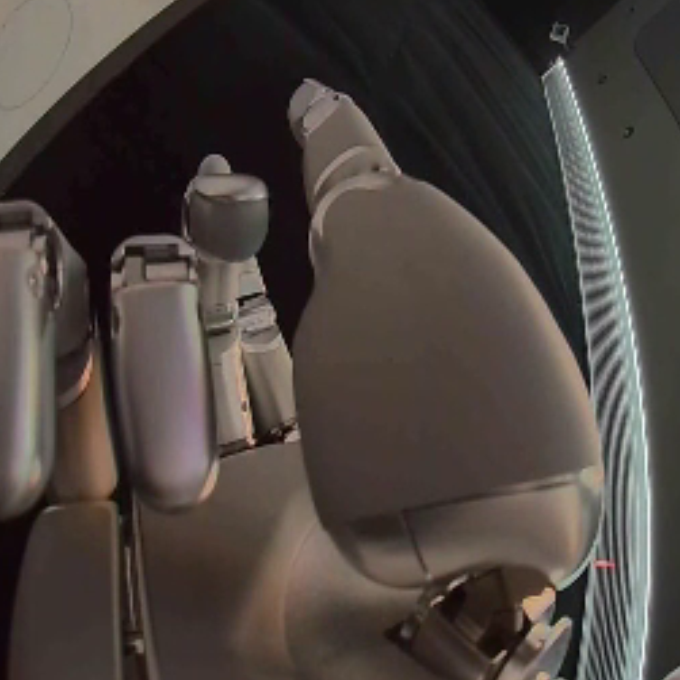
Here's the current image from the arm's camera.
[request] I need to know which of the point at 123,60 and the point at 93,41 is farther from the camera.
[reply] point at 123,60
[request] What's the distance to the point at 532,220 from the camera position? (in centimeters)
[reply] 147.2
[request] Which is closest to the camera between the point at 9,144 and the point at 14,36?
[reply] point at 14,36
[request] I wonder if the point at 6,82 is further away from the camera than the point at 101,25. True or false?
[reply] false
